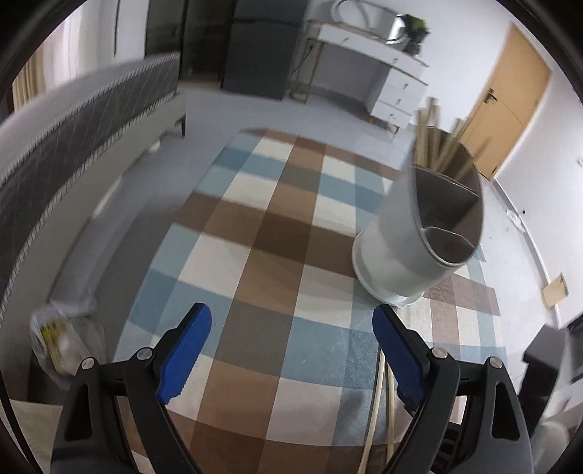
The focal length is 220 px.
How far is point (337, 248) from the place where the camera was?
0.918ft

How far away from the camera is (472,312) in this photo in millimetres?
270

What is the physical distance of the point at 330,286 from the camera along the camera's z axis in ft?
0.81

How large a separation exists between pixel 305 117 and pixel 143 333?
5.026 feet

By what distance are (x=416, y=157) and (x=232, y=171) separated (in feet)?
0.85

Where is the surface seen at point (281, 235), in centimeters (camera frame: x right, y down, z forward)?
(-1.2, -1.6, 27.1)

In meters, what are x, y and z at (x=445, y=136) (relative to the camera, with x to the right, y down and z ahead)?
(0.158, -0.114, 0.168)

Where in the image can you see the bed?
[73,139]

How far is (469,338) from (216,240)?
1.268ft

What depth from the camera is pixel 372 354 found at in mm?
209

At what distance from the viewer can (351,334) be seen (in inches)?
8.60

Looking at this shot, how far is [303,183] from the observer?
0.34 m

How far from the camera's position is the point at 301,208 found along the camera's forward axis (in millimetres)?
306

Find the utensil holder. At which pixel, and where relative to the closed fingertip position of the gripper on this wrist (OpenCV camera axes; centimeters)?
[419,233], offset (10.4, -4.7, 3.0)

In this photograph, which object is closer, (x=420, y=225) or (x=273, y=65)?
(x=420, y=225)

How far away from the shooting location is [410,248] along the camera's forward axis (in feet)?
0.57

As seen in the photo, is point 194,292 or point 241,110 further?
point 241,110

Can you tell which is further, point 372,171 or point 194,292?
point 372,171

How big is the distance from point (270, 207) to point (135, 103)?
69.0cm
